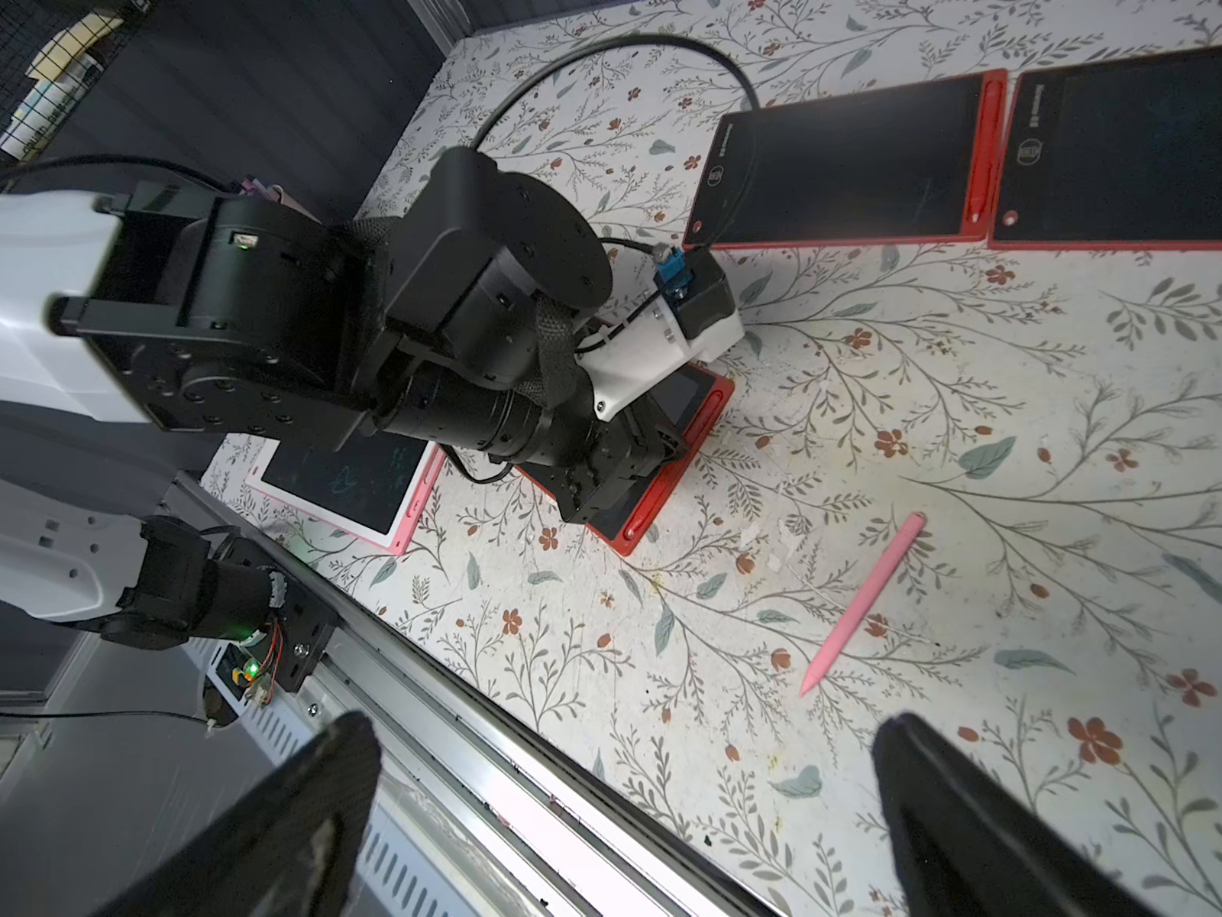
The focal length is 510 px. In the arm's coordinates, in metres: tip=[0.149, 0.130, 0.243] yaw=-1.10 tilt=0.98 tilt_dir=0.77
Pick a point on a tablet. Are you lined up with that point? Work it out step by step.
Tablet: at (1219, 147)
Going straight down, the gripper lands at: (803, 727)
Offset right in the image ≈ 0.272 m
Offset up in the image ≈ 0.283 m
Image right, in the arm's axes = (cos(yaw), sin(yaw)) = (cos(-1.10), sin(-1.10)) = (0.454, -0.891)
Image up, in the arm's axes = (-sin(yaw), cos(yaw)) = (0.891, 0.454)
Move = offset right × image right + offset up × image up = 0.272 × (0.454, -0.891) + 0.283 × (0.891, 0.454) = (0.376, -0.114) m
Target = tip + move = (0.149, 0.130) + (0.376, -0.114) = (0.525, 0.016) m
Distance to move = √(0.376² + (-0.114)²) = 0.393 m
Lined up (within 0.02 m)? 0.393 ≥ 0.02, so no
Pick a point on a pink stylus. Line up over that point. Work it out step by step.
Pink stylus: at (913, 523)
Going straight down, the gripper lands at: (803, 727)
Offset right in the image ≈ 0.076 m
Offset up in the image ≈ 0.101 m
Image right, in the arm's axes = (cos(yaw), sin(yaw)) = (cos(-1.10), sin(-1.10)) = (0.454, -0.891)
Image up, in the arm's axes = (-sin(yaw), cos(yaw)) = (0.891, 0.454)
Move = offset right × image right + offset up × image up = 0.076 × (0.454, -0.891) + 0.101 × (0.891, 0.454) = (0.124, -0.022) m
Target = tip + move = (0.149, 0.130) + (0.124, -0.022) = (0.273, 0.108) m
Distance to move = √(0.124² + (-0.022)²) = 0.126 m
Lined up already (within 0.02 m)? 0.126 ≥ 0.02, so no
